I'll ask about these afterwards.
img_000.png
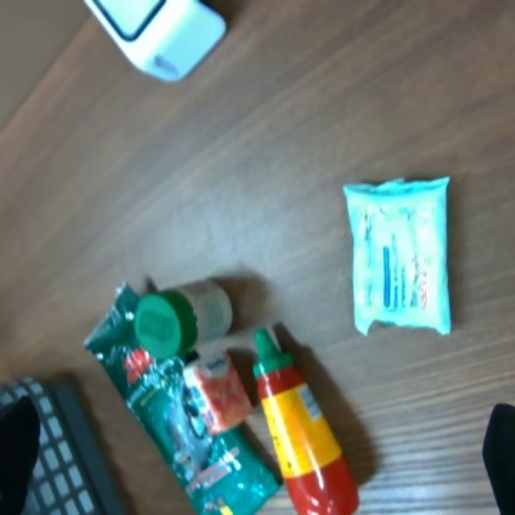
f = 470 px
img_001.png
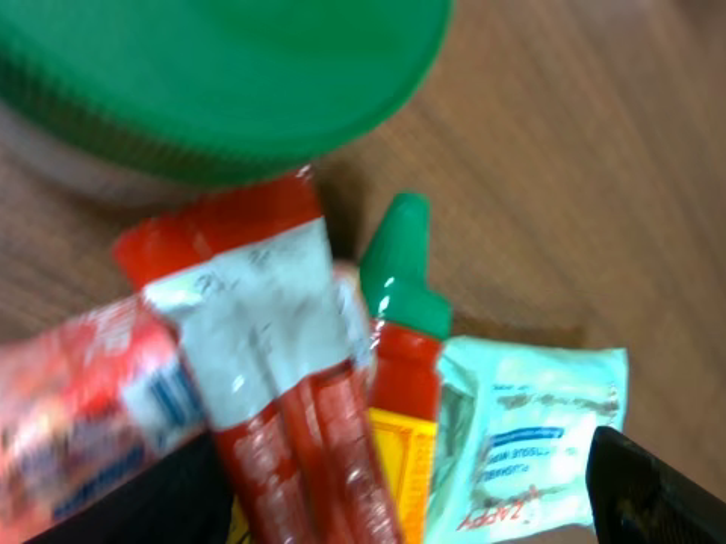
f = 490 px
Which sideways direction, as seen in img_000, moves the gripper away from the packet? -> left
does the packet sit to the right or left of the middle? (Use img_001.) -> right
